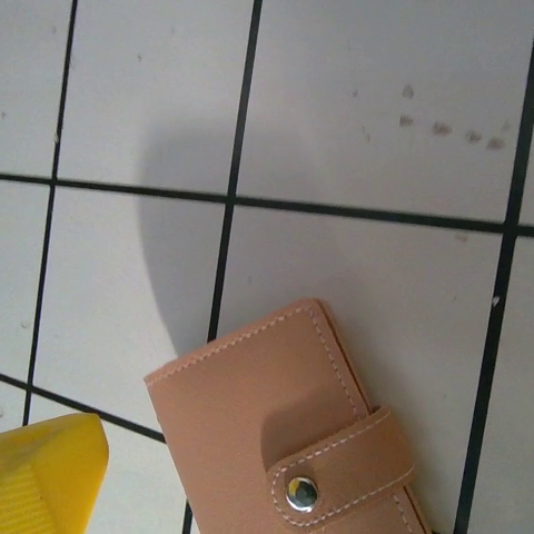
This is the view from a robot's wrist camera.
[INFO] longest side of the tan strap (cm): 4
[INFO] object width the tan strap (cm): 2
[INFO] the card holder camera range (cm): 14
